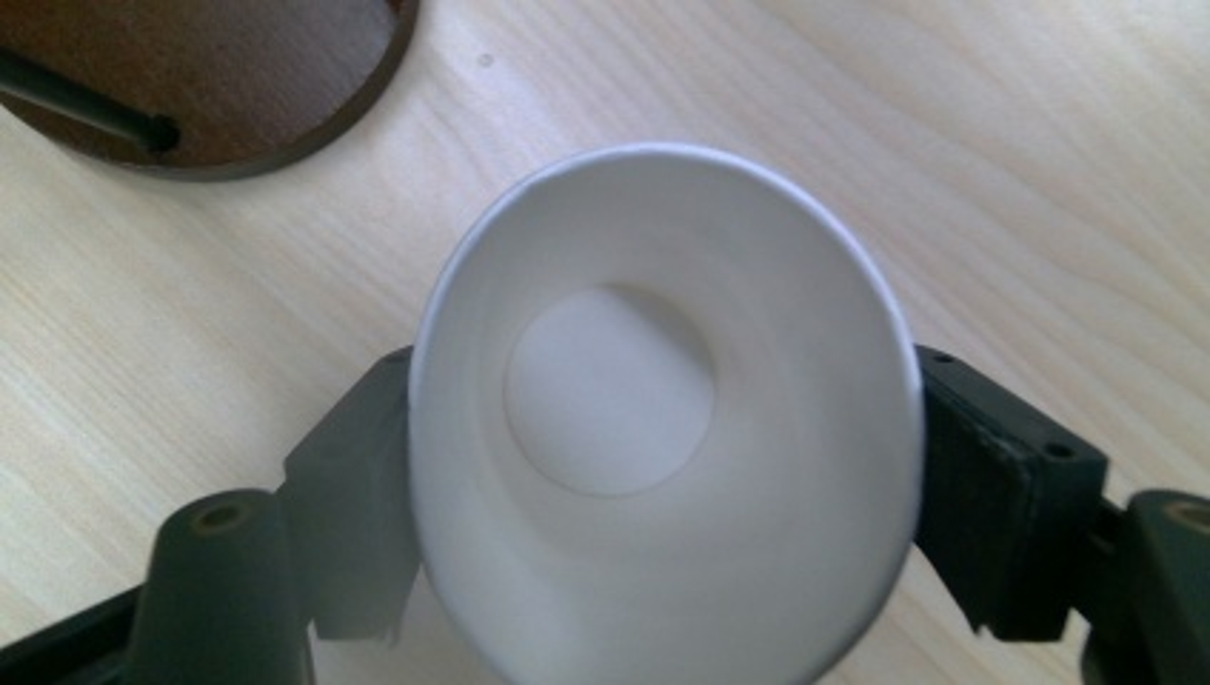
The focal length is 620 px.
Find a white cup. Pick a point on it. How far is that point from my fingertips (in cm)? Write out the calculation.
Where the fingertips would meet: at (652, 377), depth ≈ 11.2 cm
White cup: at (669, 415), depth ≈ 14.6 cm
Forward = object depth - fingertip depth = 14.6 - 11.2 = 3.4 cm
Right of the fingertips ≈ 0.7 cm
Down from the fingertips ≈ 1.1 cm
Straight-line distance = √(forward² + right² + down²) = √(3.4² + 0.7² + 1.1²) = 3.6 cm
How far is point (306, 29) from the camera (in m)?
0.14
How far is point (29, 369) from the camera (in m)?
0.15
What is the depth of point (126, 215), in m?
0.15
